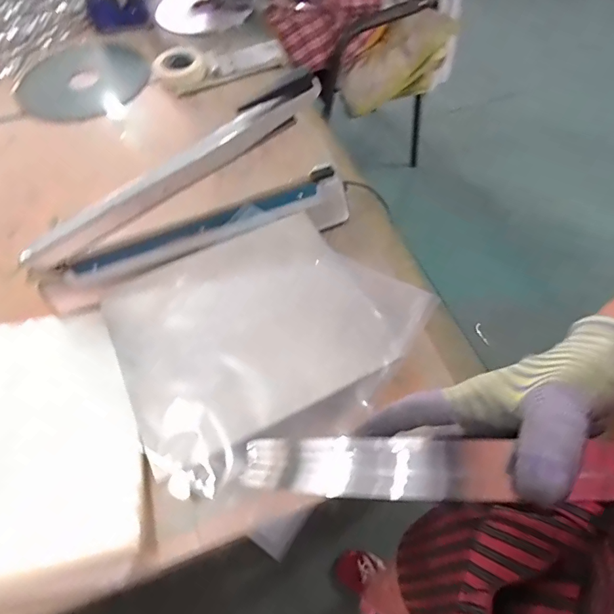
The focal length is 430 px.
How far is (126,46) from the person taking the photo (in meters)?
1.147

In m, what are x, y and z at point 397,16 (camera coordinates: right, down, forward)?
(0.276, -0.881, 1.300)

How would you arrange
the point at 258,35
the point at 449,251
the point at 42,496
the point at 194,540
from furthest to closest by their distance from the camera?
1. the point at 449,251
2. the point at 258,35
3. the point at 42,496
4. the point at 194,540

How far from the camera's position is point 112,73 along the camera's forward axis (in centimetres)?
115.1

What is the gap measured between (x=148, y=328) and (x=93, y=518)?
0.305 m

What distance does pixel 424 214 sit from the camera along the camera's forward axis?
1.747m

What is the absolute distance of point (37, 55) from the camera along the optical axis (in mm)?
1098

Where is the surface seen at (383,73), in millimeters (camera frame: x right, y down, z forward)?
(256, -784, 1436)

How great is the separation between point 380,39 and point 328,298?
1.118 m

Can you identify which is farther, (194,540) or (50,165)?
(50,165)

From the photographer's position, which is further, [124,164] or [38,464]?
[124,164]

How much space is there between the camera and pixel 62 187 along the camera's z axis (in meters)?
1.070

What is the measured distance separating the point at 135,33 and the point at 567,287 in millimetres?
1737

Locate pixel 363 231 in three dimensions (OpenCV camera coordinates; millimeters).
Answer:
(101, -134, 766)

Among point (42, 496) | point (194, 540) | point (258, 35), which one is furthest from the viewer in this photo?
point (258, 35)

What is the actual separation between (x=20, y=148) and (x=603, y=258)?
1.974m

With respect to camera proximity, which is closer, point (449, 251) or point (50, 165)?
point (50, 165)

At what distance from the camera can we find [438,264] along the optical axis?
1.867 meters

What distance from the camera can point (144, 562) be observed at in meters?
0.513

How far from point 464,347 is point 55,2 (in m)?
1.364

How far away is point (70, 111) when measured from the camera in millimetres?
1143

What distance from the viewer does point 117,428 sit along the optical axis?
71.8 cm

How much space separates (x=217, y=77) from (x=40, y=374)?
2.547 feet
